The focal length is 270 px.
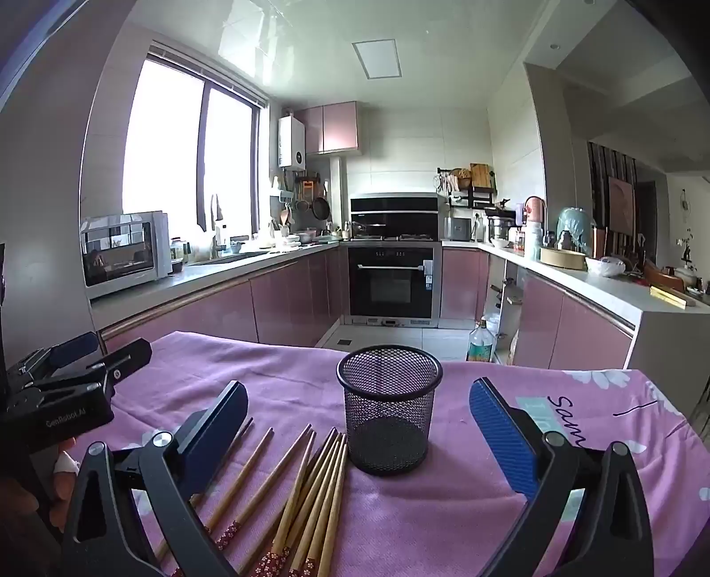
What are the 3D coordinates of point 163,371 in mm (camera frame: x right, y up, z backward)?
(-328, -109, -370)

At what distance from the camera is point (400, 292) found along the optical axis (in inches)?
93.86

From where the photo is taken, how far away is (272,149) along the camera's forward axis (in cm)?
209.5

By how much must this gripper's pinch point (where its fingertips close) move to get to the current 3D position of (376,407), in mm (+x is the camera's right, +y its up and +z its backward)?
(14, -37, -61)

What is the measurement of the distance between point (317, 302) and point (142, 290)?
4.564ft

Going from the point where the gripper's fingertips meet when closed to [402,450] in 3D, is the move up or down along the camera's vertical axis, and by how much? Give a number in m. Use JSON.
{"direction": "down", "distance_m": 0.086}

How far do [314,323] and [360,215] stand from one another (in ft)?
4.317

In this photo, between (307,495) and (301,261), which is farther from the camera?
(301,261)

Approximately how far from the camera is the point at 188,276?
83.4 cm

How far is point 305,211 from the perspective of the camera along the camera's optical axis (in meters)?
2.666

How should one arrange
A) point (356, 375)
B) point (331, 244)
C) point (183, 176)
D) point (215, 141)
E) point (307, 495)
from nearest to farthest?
point (307, 495), point (356, 375), point (183, 176), point (215, 141), point (331, 244)

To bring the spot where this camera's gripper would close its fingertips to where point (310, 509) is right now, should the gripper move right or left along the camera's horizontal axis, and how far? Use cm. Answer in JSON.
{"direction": "left", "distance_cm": 3.8}

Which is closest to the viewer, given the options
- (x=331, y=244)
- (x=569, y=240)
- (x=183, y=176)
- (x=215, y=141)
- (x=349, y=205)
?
(x=569, y=240)

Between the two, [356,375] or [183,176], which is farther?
[183,176]

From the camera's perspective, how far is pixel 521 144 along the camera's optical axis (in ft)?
4.947

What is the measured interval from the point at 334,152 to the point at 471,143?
1440 millimetres

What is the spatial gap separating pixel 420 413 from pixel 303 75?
248.3cm

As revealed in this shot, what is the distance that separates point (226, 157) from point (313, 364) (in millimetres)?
2058

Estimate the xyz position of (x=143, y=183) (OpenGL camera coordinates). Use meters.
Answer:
(-1.163, 0.672, -1.030)

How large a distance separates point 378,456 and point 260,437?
13.2 cm

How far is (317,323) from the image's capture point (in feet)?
6.570

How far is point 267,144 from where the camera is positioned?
2.026m

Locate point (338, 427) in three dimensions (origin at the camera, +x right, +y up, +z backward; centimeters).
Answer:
(-1.9, -13.2, -28.0)

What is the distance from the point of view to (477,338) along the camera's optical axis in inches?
64.39

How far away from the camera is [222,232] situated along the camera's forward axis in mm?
1540

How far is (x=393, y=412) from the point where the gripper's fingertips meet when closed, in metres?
0.078

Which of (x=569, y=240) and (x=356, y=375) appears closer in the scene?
(x=356, y=375)
